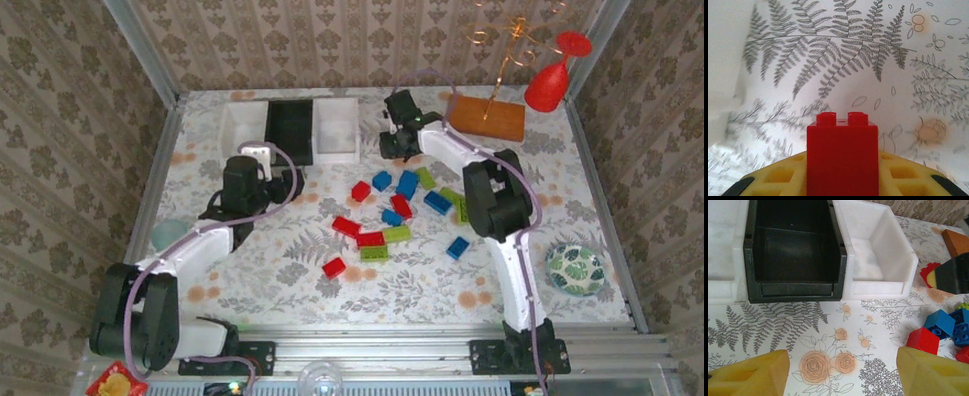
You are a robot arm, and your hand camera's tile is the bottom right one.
Q: Which of the two, the white bin at (x=879, y=253) or the black bin at (x=793, y=249), is closer to the fingers of the gripper?
A: the black bin
